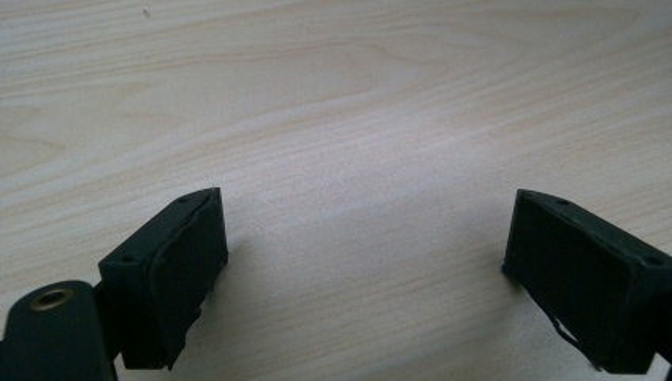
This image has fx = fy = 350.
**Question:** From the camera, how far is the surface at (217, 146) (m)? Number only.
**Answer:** 0.121

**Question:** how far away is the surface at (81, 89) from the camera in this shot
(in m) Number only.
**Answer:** 0.134

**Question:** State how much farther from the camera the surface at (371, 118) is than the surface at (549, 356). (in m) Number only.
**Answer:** 0.037

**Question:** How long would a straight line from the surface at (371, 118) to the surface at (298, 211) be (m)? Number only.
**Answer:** 0.045

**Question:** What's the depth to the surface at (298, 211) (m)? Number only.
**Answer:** 0.110

